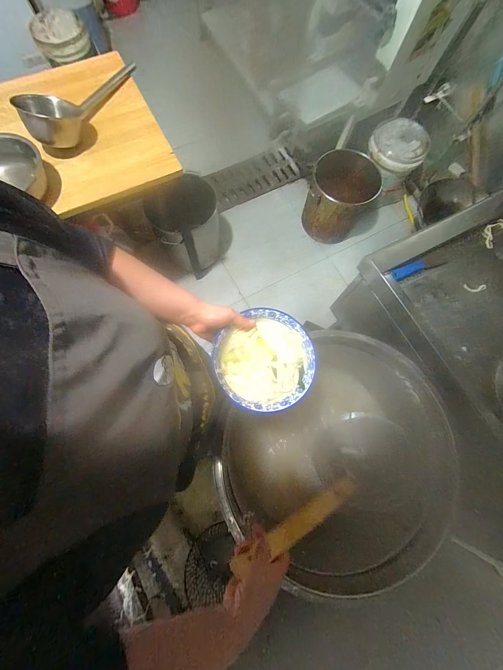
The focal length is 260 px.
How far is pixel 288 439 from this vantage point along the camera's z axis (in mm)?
789

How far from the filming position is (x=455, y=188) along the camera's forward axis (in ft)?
4.801

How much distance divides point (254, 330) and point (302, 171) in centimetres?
161.0

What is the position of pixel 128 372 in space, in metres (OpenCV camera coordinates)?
(-0.107, 0.033, 0.227)

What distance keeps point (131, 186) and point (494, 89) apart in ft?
5.701

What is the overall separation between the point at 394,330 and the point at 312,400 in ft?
1.060

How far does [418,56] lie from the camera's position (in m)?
1.137

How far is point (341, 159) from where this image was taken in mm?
1429

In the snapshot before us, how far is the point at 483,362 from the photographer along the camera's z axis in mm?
693

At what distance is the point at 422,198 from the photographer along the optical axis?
1.592 metres

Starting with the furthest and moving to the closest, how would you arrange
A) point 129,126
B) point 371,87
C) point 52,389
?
point 371,87
point 129,126
point 52,389

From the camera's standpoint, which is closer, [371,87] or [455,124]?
[371,87]

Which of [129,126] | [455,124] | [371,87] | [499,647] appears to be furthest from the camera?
[455,124]

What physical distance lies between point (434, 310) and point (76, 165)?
1148 millimetres

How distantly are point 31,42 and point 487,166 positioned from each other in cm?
255.3

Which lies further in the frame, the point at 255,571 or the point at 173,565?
the point at 173,565

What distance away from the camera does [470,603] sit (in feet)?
2.052

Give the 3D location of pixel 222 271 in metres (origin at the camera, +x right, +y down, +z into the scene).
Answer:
(-0.169, -0.364, 1.502)

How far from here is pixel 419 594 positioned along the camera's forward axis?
691mm

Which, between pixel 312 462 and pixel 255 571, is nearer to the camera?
pixel 255 571

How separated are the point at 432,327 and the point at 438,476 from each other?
37.2 centimetres

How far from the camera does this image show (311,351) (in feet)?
1.759

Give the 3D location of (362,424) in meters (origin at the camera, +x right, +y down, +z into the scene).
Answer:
(0.316, 0.258, 0.745)
